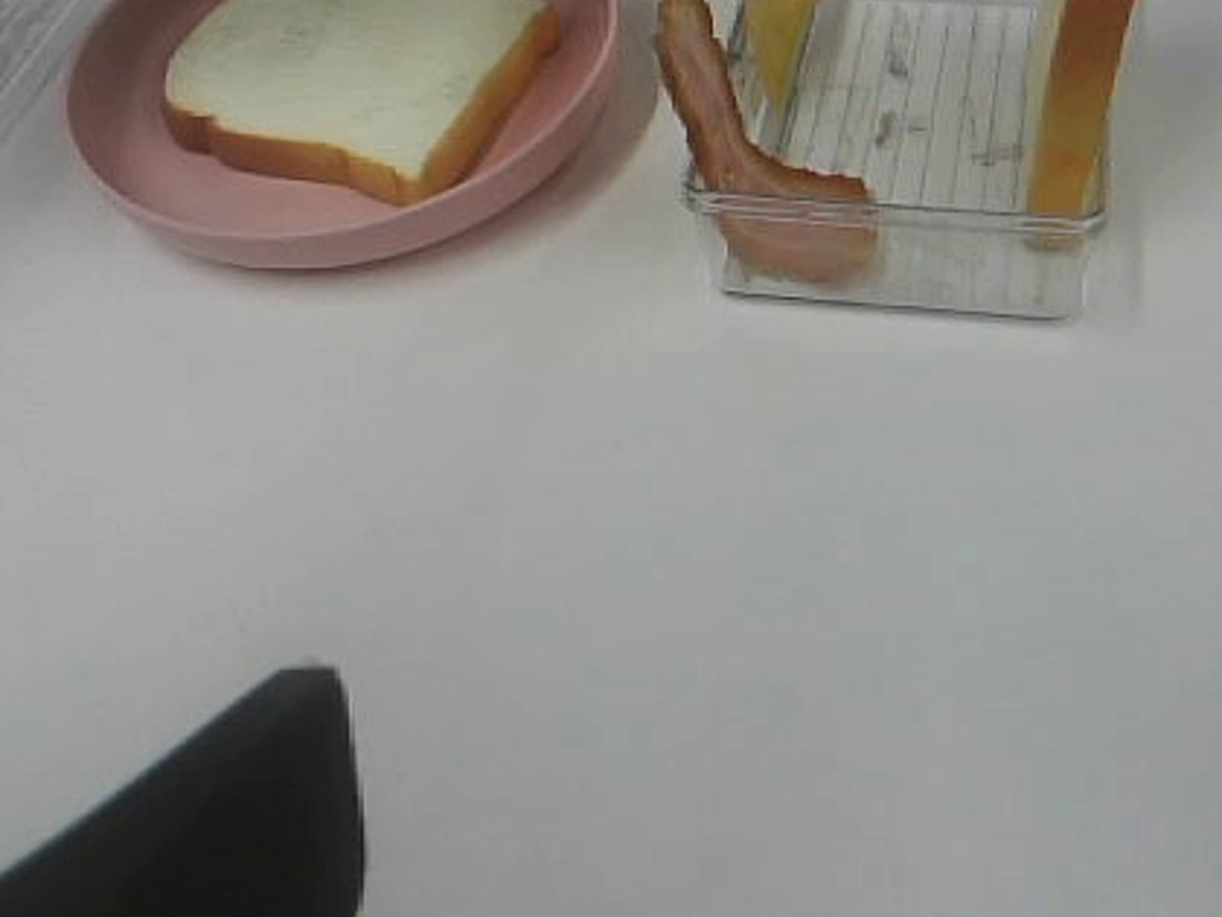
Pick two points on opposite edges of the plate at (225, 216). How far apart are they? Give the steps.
Actual span: about 20.1 cm
Opposite edges: (67, 94), (611, 78)
Span in the image = sqrt((611 - 67)^2 + (94 - 78)^2) = 544 px
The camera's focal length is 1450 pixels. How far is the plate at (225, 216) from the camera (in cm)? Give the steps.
Distance from the camera = focal length * actual span / span in the image = 1450 * 20.1 / 544 = 53.6 cm
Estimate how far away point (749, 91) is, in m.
0.527
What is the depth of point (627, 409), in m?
0.461
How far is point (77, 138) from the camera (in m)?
0.514
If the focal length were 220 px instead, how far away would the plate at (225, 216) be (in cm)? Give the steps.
Distance from the camera = focal length * actual span / span in the image = 220 * 20.1 / 544 = 8.1 cm
